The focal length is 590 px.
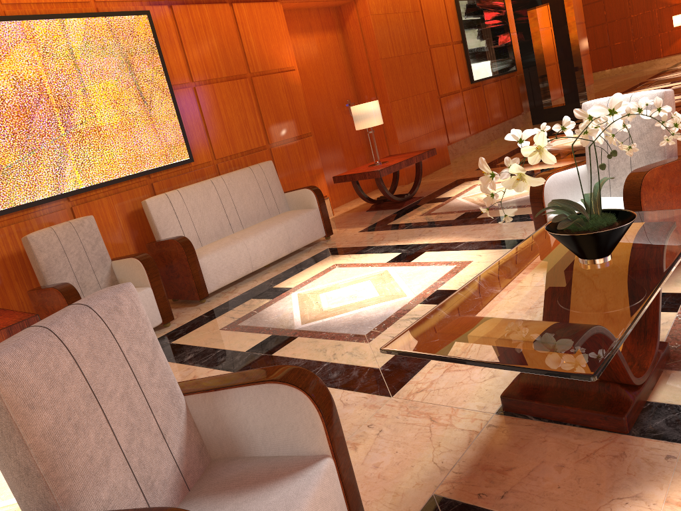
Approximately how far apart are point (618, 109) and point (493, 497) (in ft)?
4.79

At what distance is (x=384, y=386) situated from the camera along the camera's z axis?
110 inches

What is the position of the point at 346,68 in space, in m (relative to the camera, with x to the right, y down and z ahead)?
(0.09, -2.32, 8.40)

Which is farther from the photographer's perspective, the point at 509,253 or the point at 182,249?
the point at 182,249

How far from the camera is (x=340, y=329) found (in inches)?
143

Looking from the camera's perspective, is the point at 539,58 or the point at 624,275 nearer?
the point at 624,275

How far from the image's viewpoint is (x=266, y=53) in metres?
6.70

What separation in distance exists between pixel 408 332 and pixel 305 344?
1556 millimetres

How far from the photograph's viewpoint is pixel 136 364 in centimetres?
163

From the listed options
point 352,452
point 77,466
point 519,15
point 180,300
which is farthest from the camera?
point 519,15

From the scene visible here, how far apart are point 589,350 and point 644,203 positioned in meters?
1.78

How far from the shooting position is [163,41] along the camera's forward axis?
568 cm

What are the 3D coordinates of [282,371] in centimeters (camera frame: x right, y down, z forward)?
(-17, 42, 176)

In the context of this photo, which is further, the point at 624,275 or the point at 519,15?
the point at 519,15

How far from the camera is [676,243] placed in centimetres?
228

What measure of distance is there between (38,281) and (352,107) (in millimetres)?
3800

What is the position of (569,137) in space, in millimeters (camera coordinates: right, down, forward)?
(885, -365, 2276)

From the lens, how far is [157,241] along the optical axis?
5.07 m

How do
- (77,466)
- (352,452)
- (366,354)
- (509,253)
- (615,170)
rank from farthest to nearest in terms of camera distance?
(615,170), (366,354), (509,253), (352,452), (77,466)

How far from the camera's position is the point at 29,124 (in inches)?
183

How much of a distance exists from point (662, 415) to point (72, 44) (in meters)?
4.95

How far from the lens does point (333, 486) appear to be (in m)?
1.67

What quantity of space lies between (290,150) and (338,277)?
262 cm
